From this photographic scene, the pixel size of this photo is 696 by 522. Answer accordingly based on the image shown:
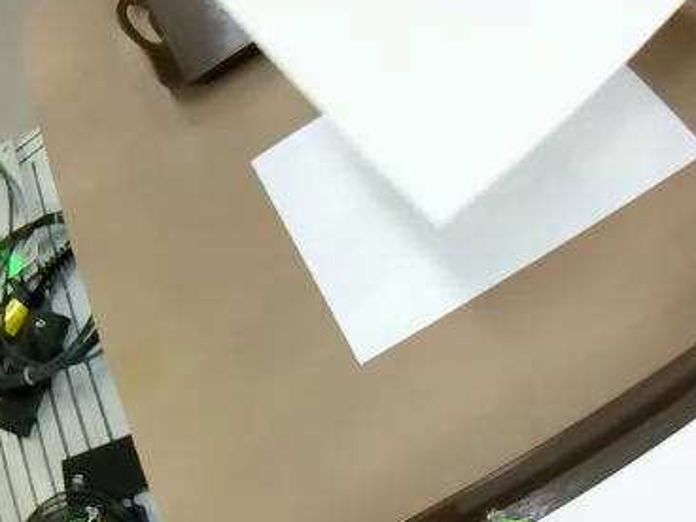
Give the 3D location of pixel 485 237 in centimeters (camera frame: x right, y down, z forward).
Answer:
(9.7, -1.8, 47.6)

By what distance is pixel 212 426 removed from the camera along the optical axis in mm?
478

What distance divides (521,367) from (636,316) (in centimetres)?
8.5

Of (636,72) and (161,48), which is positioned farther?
(161,48)

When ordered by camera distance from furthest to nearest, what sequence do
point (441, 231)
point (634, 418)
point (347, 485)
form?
point (441, 231) → point (347, 485) → point (634, 418)

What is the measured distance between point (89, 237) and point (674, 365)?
1.616 ft

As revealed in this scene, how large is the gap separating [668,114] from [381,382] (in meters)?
0.295

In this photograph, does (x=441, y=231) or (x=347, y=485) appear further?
(x=441, y=231)

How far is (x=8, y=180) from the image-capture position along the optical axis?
882 millimetres

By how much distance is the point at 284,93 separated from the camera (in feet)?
1.941

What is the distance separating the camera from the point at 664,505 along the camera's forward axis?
1.183ft

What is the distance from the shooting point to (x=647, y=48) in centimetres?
50.0

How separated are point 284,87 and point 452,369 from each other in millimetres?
298

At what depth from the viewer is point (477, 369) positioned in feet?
1.440

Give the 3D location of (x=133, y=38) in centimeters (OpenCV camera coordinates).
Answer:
(-21.2, -22.9, 64.5)

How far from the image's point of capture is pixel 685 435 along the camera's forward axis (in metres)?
0.374

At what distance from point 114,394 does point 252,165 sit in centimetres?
30.5

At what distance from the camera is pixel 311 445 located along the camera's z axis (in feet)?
1.479

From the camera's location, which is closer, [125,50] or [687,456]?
[687,456]

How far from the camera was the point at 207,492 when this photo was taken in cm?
45.8

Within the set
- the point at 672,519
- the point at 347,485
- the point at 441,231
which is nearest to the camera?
the point at 672,519

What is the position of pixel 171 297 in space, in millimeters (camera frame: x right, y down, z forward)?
(-142, 29, 538)

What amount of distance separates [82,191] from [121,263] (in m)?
0.108
